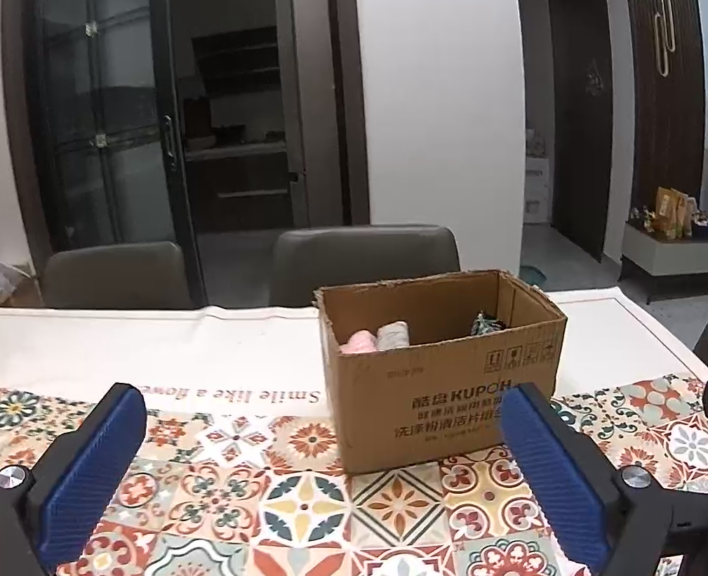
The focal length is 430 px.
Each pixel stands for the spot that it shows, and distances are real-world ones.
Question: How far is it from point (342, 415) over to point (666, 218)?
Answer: roughly 100 in

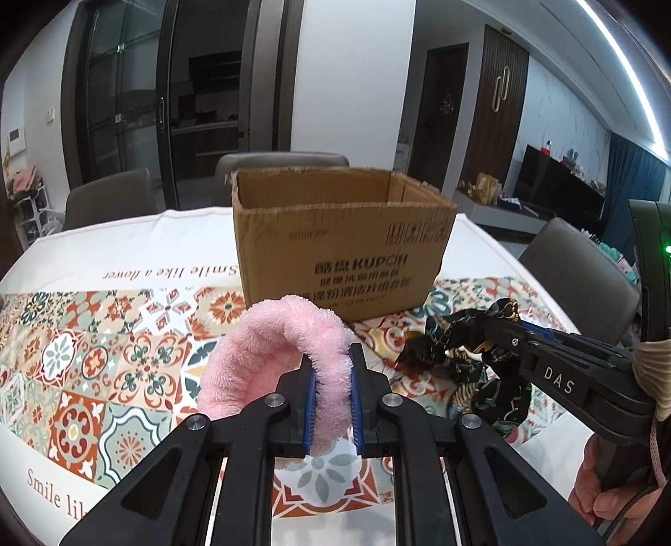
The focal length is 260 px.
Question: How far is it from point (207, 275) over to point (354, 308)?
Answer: roughly 9 in

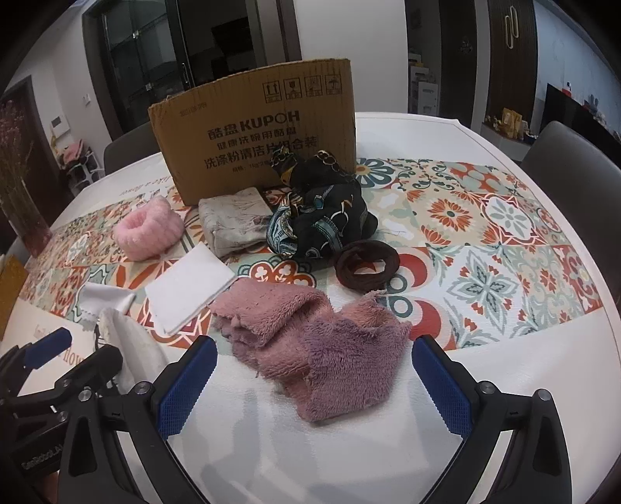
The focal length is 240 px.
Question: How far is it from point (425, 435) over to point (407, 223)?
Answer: roughly 7 in

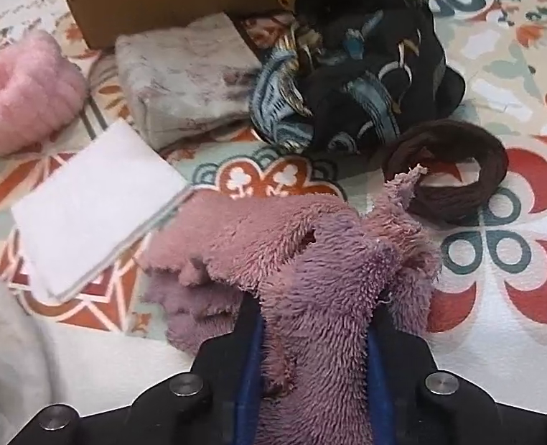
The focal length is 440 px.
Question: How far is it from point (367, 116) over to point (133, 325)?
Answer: roughly 5 in

